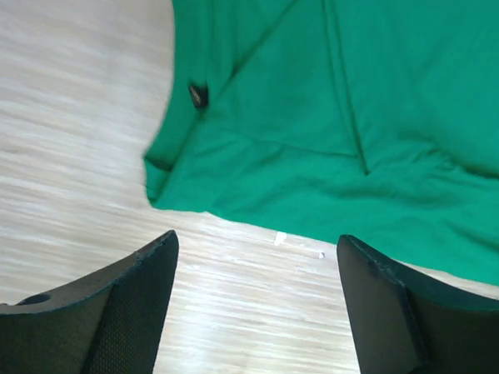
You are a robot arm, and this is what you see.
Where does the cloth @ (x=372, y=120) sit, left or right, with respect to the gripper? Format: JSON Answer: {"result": "right"}
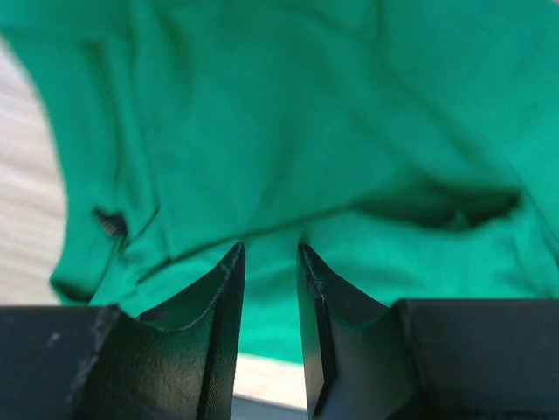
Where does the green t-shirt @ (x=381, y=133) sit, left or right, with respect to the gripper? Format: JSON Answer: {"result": "right"}
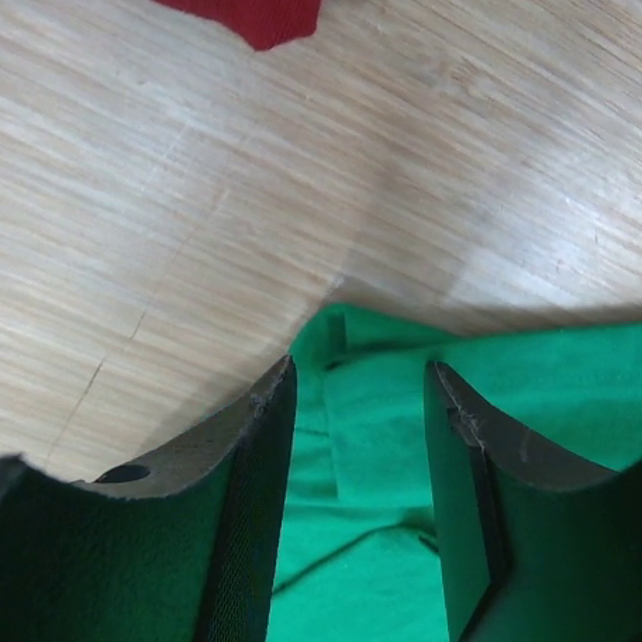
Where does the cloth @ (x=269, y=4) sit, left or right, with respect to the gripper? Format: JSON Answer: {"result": "left"}
